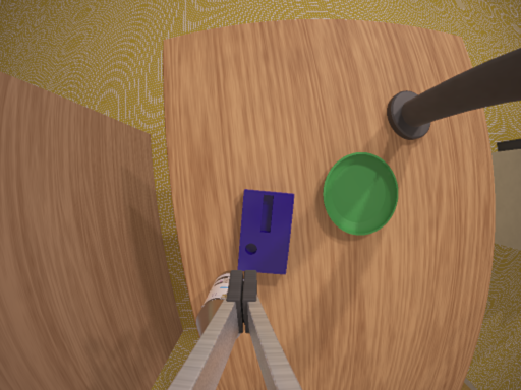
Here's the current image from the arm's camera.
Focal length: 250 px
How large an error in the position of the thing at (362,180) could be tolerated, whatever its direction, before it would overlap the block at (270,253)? approx. 46 mm
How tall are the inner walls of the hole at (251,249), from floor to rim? approx. 15 mm
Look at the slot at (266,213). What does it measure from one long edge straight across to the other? approx. 15 mm
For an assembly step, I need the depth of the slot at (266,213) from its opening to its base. approx. 14 mm
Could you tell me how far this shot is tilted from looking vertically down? approx. 3 deg
